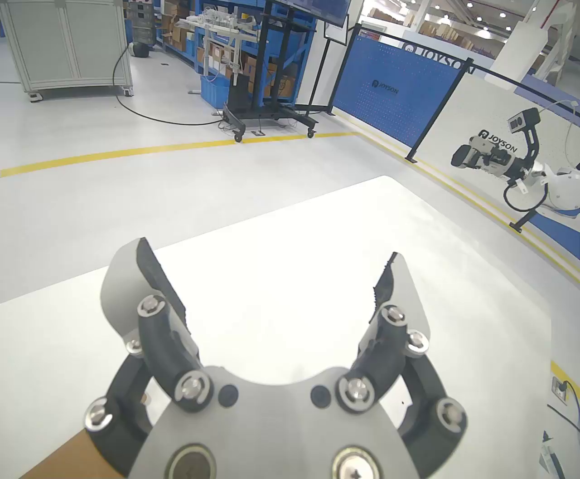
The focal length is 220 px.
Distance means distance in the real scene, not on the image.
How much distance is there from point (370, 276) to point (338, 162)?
2094mm

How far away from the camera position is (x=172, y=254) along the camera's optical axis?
1.054ft

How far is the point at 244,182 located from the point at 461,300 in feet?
4.730

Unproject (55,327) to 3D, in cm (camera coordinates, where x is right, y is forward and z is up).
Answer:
(-23.8, 21.6, -9.0)

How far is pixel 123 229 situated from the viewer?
1.090 metres

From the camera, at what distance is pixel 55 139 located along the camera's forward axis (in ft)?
4.895

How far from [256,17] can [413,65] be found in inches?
73.64

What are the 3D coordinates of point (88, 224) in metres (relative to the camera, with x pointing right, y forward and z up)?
(-0.961, 1.060, 0.098)

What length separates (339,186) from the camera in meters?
1.894

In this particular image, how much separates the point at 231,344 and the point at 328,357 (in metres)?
0.128

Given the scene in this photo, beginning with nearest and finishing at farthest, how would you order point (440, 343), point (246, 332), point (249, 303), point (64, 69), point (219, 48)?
point (246, 332)
point (249, 303)
point (440, 343)
point (64, 69)
point (219, 48)

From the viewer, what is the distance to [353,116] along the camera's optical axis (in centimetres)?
321.9

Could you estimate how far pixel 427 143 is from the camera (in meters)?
2.613

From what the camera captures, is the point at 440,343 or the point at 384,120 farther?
the point at 384,120

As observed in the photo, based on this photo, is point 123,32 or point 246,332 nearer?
point 246,332

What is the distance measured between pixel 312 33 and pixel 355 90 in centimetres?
102.1

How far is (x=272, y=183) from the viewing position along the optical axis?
65.97 inches

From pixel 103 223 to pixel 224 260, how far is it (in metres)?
1.111

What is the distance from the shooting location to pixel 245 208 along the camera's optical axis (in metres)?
1.407

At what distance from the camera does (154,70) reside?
10.336 feet

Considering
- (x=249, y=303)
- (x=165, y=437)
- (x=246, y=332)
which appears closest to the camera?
(x=165, y=437)

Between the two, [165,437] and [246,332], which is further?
[246,332]

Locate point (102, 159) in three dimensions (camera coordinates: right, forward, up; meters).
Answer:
(-1.205, 1.436, 0.580)
